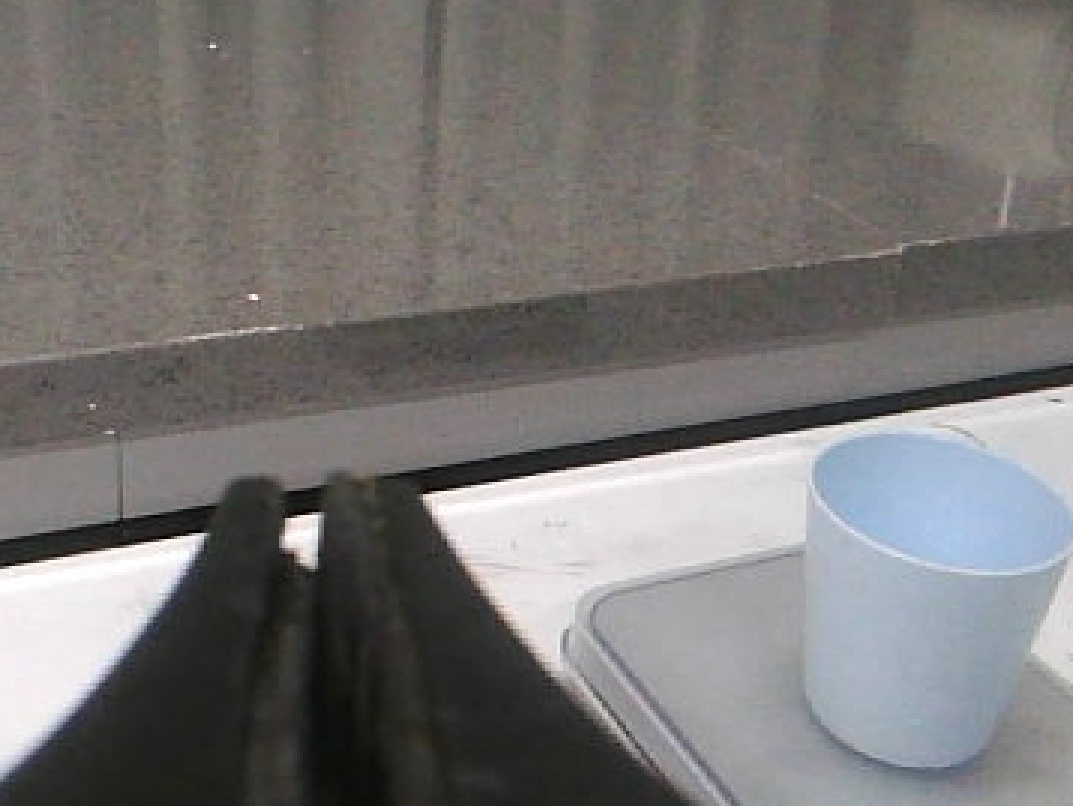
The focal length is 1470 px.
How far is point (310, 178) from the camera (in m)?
0.77
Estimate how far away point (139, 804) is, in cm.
7.2
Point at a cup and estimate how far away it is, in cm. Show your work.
Location: (969, 540)
Edge pixels: (845, 743), (969, 444)
Size in pixels = √((969 - 845)² + (743 - 444)²) = 324 px
Physical size ≈ 10.2 cm
Distance from the camera = focal length · physical size / size in pixels = 1470 · 10.2 / 324 = 46.3 cm
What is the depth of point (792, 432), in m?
0.73
